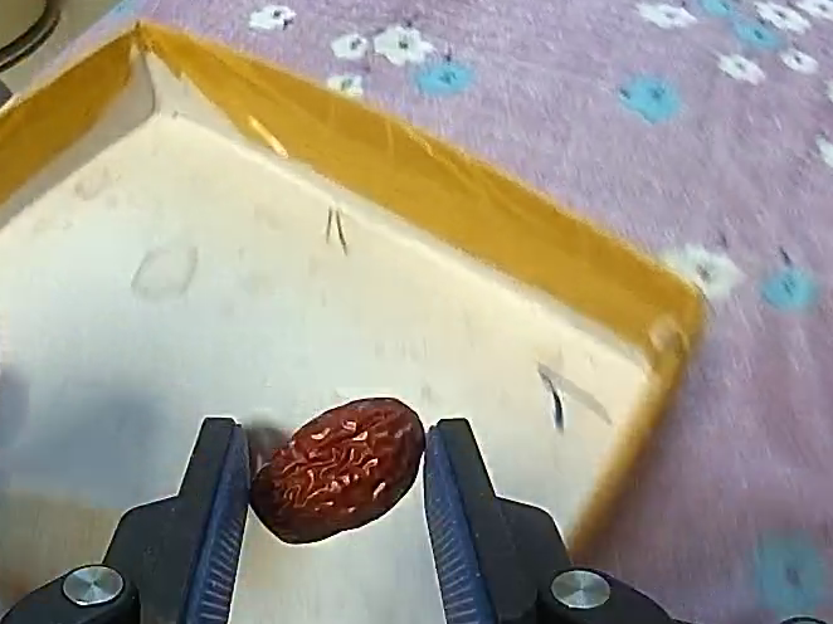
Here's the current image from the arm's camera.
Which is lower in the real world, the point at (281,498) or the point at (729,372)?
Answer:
It's the point at (729,372).
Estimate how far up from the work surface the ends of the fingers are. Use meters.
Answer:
I'd estimate 0.071 meters.
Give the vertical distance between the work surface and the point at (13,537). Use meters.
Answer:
Its height is 0.032 meters.
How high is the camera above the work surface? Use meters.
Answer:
The camera is at 0.192 meters.
